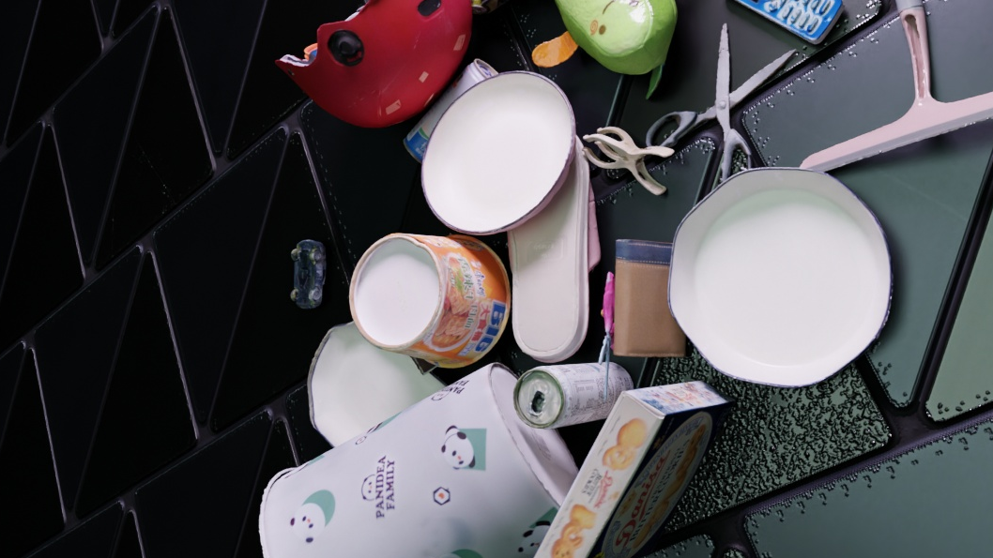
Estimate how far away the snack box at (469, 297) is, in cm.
99.9
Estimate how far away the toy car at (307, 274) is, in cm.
113.4
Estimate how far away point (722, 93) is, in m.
0.86
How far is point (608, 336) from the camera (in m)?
0.84
